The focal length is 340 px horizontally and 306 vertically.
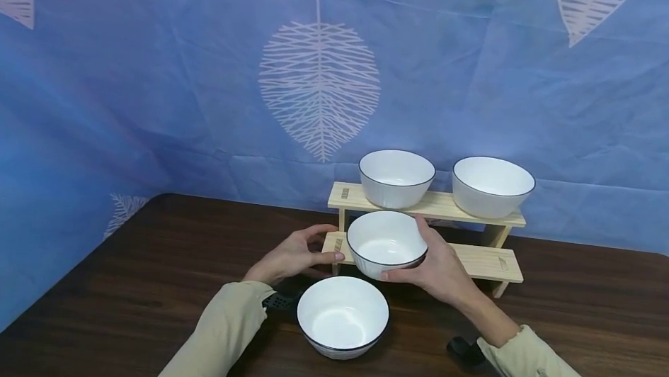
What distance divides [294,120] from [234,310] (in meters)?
0.302

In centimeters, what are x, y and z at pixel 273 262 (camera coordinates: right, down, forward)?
(-7.9, 10.6, 44.0)

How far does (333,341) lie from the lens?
0.427 meters

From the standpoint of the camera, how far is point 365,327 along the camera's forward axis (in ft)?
1.433

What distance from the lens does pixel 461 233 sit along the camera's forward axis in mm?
610

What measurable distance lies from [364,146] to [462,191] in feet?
0.565

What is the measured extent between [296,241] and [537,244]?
514 mm

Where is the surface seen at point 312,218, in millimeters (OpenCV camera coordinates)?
(-43, 65, 665)

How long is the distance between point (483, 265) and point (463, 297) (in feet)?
0.439

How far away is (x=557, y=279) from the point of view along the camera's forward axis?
0.575 metres

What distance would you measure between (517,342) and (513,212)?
230 millimetres

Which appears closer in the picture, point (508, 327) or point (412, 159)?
point (508, 327)

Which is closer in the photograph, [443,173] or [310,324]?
[310,324]

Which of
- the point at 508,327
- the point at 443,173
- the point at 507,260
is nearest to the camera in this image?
the point at 508,327

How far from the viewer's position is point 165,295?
0.493 m

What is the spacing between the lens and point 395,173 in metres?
0.488

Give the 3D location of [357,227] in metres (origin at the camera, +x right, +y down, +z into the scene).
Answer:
(0.033, 0.060, 0.466)

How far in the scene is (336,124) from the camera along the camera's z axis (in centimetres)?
51.7

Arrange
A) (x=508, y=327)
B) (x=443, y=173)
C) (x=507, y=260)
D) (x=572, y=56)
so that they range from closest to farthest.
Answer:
(x=508, y=327)
(x=572, y=56)
(x=507, y=260)
(x=443, y=173)

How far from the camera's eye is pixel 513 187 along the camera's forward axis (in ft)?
1.508

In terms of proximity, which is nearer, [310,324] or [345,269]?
[310,324]

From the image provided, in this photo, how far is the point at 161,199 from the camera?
69.5 cm

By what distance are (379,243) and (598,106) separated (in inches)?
13.86
